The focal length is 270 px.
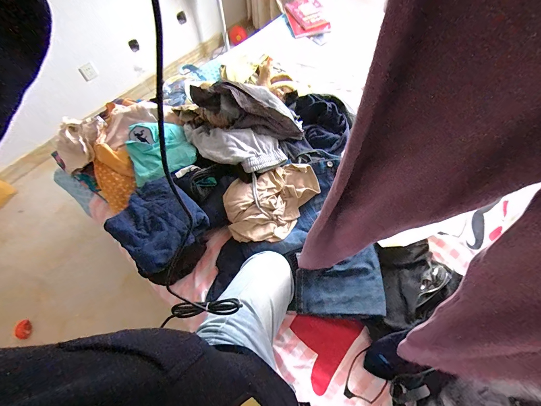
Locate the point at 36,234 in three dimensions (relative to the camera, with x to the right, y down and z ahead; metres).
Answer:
(-1.342, 0.183, 1.521)

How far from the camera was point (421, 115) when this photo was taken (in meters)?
0.235

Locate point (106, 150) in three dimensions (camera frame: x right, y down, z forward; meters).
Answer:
(-0.514, -0.162, 0.832)

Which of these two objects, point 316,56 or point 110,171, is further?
point 316,56

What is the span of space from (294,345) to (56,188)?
5.269 feet

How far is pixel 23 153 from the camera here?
4.993 feet

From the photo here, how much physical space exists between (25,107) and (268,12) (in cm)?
187.8

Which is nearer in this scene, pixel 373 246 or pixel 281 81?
pixel 373 246

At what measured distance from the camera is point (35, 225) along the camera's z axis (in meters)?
1.539

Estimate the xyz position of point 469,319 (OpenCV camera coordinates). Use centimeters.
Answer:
(26.3, 15.4, 35.2)

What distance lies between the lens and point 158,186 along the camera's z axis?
0.791m

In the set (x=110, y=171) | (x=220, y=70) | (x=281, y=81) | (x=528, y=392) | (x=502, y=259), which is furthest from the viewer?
(x=220, y=70)

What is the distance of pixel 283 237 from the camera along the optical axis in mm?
808

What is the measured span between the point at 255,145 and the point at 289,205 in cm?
21.7

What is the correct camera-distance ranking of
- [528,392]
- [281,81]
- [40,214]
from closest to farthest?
[528,392] < [281,81] < [40,214]

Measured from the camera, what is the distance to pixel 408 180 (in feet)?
0.976

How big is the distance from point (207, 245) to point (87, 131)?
548 millimetres

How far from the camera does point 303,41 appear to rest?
142.1cm

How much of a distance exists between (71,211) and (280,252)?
140.3 centimetres

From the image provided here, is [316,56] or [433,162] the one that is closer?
[433,162]

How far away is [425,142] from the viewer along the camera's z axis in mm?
253

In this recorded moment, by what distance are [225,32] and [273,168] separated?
78.64 inches

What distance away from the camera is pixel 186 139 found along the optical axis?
93.9 cm
